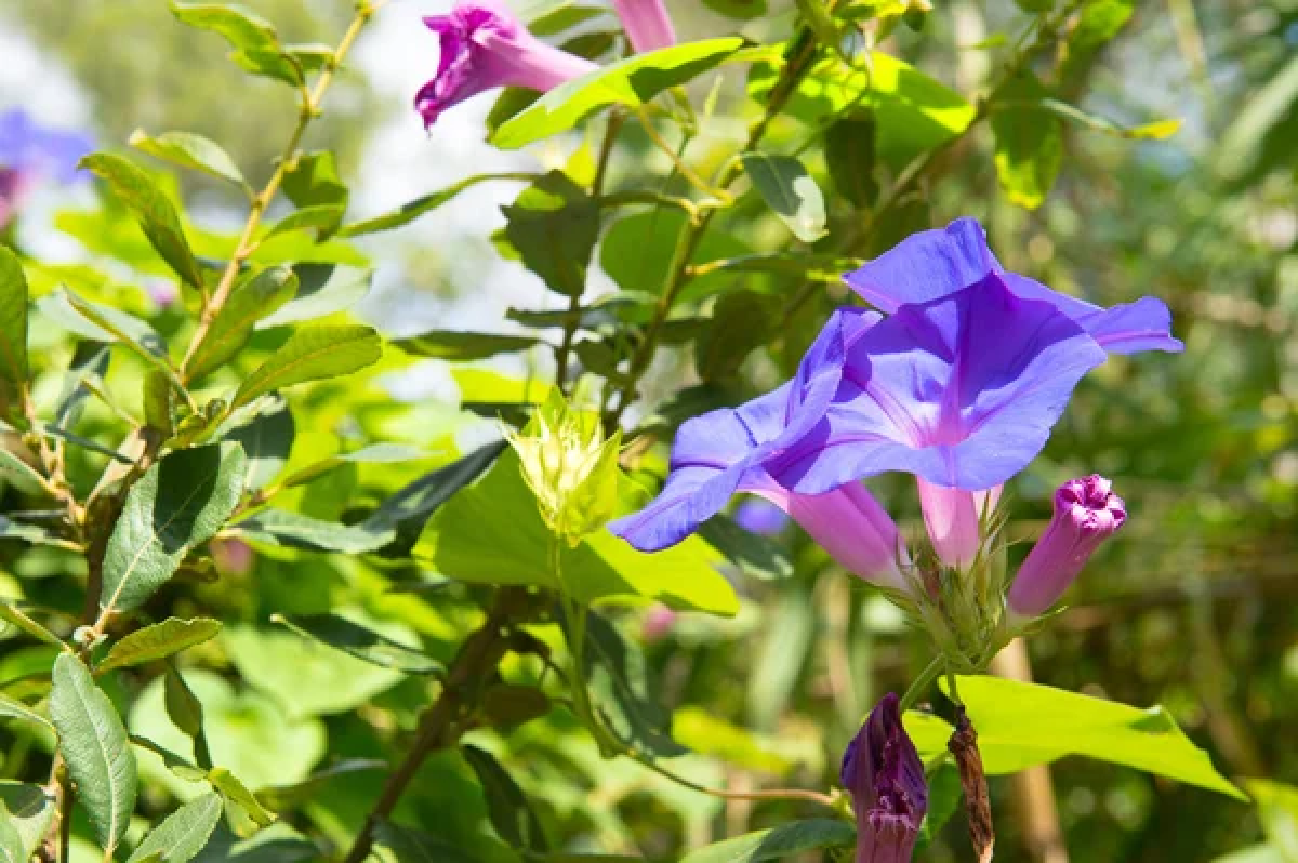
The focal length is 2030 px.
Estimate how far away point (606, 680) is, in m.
0.528
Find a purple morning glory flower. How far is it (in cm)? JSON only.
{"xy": [974, 262], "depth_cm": 39.4}
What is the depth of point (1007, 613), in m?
0.406
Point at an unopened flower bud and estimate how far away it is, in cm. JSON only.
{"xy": [570, 468], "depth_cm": 40.3}
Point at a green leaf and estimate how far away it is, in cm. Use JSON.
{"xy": [1067, 732], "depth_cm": 45.5}
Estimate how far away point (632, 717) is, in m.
0.518
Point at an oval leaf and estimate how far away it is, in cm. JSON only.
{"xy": [169, 520], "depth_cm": 42.5}
